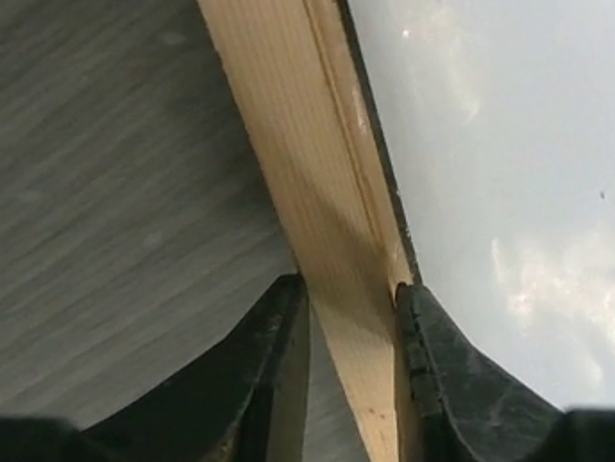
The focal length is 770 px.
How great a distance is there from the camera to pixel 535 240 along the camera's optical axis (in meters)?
0.157

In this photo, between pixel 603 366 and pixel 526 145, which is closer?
pixel 526 145

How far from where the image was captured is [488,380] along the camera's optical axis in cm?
9.3

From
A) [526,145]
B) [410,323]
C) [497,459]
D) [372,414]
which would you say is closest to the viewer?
[497,459]

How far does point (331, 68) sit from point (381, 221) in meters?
0.030

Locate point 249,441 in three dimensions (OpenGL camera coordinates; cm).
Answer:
(-0.6, -2.3, -8.8)

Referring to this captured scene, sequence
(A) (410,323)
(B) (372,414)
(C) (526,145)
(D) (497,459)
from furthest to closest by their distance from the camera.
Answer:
(B) (372,414), (C) (526,145), (A) (410,323), (D) (497,459)

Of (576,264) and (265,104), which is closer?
(265,104)

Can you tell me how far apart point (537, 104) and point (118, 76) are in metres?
0.074

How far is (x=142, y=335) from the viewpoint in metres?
0.166

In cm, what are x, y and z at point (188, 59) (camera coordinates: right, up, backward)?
(-2.0, 2.9, -13.2)

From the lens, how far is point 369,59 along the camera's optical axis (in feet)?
0.436

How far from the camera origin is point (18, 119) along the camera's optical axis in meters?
0.137

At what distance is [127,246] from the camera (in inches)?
6.04

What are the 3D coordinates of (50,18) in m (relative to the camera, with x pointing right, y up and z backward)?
(-0.041, 0.035, -0.127)

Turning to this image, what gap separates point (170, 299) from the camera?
0.529ft

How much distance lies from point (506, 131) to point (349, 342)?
2.04 inches

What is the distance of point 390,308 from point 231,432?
76 millimetres

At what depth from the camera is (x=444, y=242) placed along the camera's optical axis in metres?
0.156

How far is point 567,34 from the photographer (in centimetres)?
13.1

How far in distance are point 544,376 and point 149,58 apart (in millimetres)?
114

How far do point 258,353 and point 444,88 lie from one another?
0.061 metres

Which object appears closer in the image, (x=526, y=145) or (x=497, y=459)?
(x=497, y=459)
